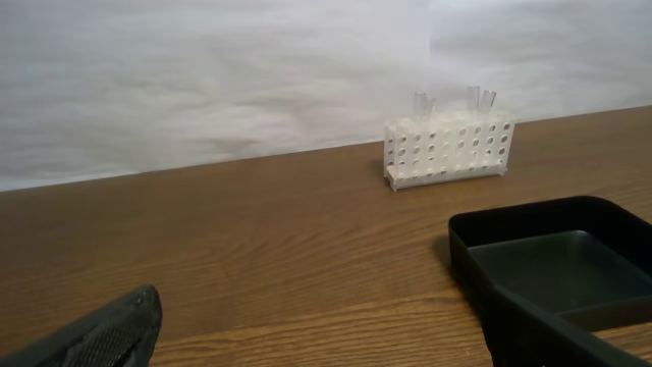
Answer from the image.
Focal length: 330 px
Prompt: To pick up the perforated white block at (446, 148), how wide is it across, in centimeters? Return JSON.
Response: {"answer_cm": 10.0}

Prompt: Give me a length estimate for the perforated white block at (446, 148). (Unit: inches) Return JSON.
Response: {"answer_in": 7.4}

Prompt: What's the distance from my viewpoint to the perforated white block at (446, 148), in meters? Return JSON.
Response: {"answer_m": 0.483}

